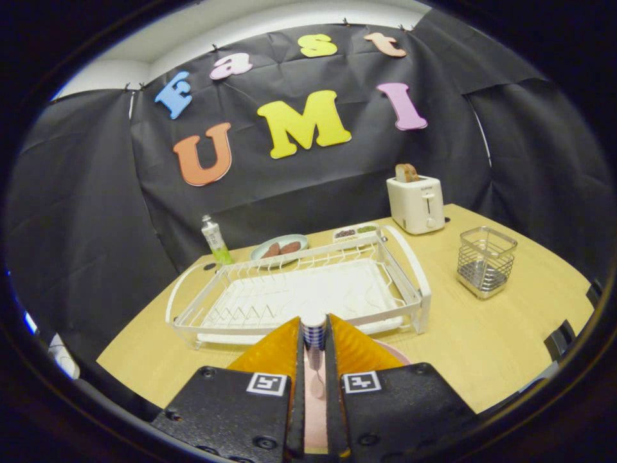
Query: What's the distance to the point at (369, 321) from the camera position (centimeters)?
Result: It's roughly 22.5cm from the lens.
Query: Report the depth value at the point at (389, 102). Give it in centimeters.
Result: About 70.3cm from the camera.
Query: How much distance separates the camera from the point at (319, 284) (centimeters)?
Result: About 43.9cm.
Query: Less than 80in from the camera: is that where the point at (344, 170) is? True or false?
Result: true
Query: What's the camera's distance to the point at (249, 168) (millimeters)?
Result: The depth is 834mm.
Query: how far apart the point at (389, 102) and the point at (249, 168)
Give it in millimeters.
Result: That's roughly 726mm.
